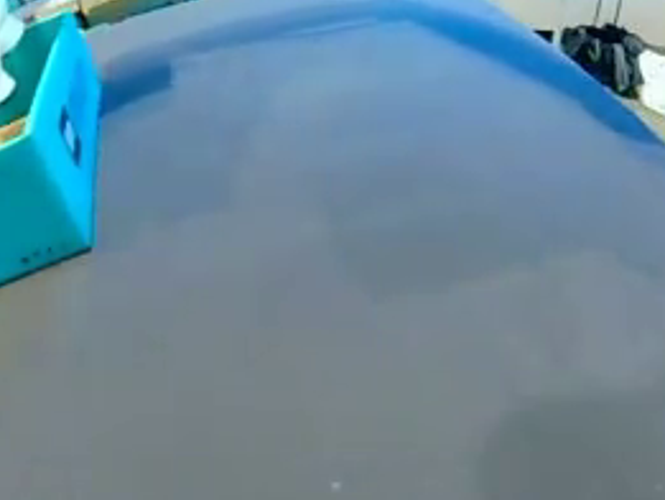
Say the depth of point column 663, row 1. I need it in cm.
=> 214.4 centimeters, roughly.
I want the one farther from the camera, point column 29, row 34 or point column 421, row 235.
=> Point column 29, row 34.
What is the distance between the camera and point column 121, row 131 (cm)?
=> That's 62.6 centimeters.
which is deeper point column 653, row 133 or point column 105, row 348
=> Point column 653, row 133 is the farther one.
